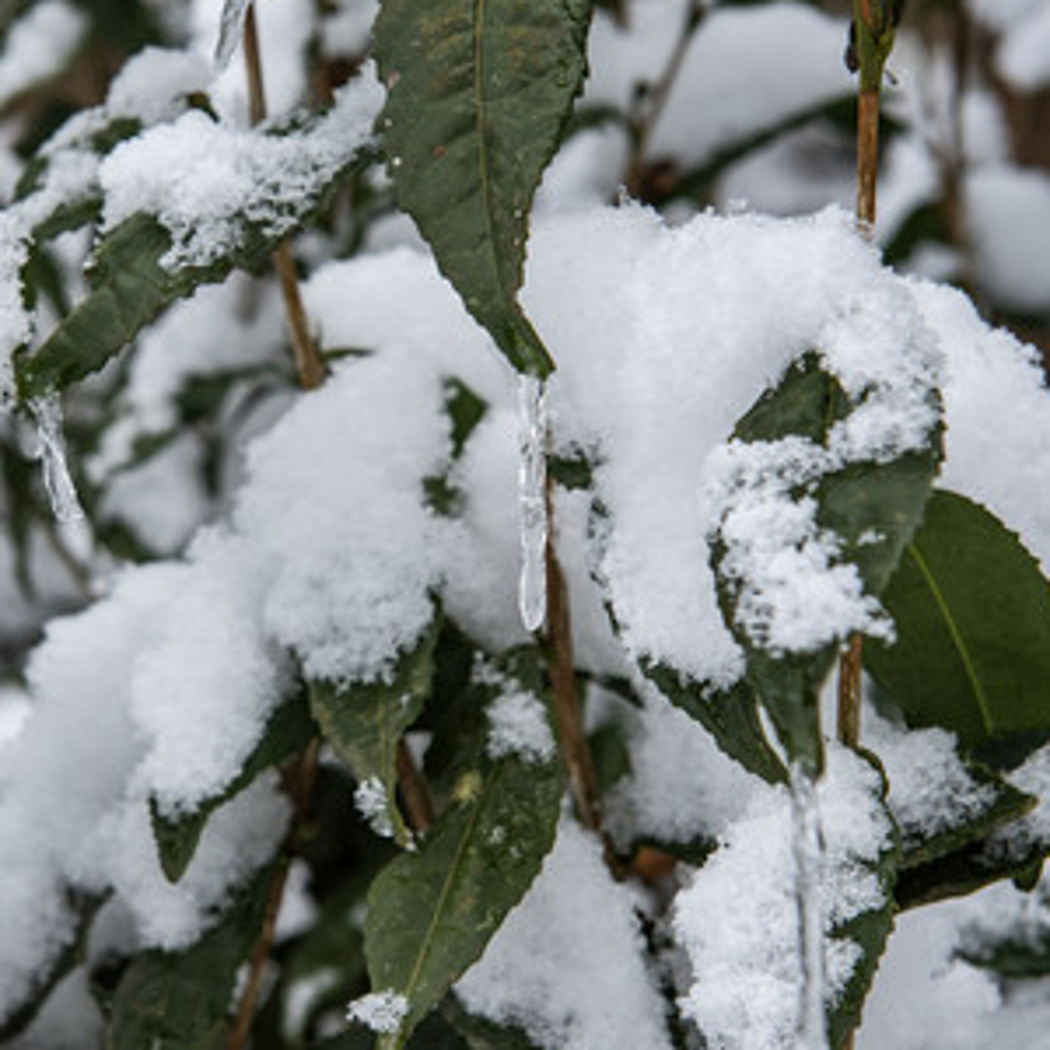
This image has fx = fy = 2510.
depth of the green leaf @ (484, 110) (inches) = 14.9
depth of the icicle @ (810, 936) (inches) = 14.1
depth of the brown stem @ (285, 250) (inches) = 18.6
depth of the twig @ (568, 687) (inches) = 17.4
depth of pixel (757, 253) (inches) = 15.6
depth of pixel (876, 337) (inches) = 14.7
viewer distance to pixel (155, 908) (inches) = 18.9
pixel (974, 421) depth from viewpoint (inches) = 16.8
